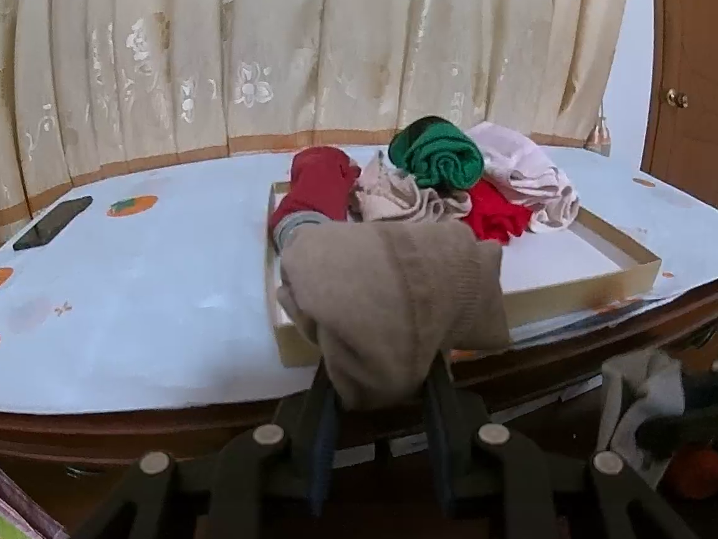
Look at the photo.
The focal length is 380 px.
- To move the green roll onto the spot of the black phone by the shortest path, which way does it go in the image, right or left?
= left
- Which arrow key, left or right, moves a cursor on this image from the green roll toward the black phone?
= left
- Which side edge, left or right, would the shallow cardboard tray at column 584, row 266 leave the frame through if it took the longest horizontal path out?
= left
